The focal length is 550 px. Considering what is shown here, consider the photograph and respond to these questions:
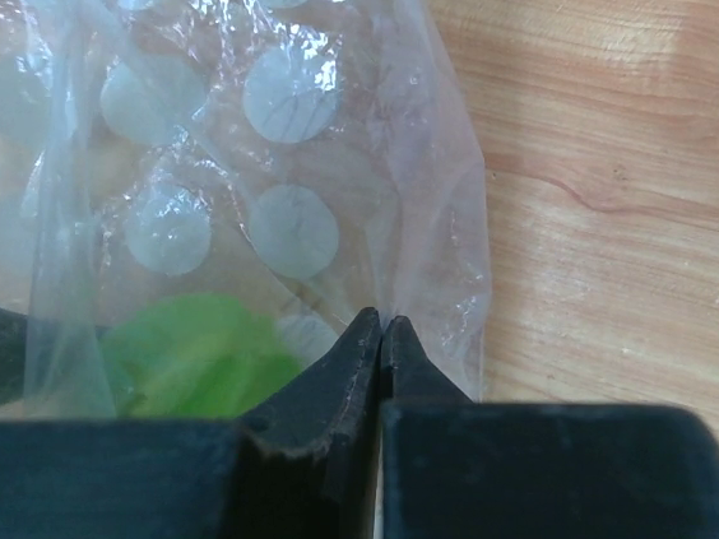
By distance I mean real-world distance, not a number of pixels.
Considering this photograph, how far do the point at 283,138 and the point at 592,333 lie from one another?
4.31 inches

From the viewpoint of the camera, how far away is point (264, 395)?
0.588 feet

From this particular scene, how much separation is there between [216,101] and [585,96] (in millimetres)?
110

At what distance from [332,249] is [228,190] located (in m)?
0.038

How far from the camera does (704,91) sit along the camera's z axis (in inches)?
5.47

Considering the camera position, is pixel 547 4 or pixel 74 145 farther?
pixel 74 145

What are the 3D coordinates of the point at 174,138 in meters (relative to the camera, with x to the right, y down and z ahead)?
(-0.058, -0.042, 0.177)

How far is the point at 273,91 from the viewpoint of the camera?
6.53 inches

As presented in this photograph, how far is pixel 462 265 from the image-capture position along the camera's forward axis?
0.168 metres

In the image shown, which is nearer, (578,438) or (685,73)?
(578,438)

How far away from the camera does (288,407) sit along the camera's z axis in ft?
0.279

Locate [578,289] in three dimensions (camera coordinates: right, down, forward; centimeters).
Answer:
(6.4, 0.6, 15.5)

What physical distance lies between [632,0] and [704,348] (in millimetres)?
100

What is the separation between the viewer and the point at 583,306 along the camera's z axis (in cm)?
15.6

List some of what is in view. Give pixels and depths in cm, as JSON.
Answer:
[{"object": "bag", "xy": [255, 145], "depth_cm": 17.1}]

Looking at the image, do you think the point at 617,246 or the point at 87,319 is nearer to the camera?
the point at 617,246

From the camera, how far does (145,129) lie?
17.9cm

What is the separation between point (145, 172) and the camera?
0.181 meters
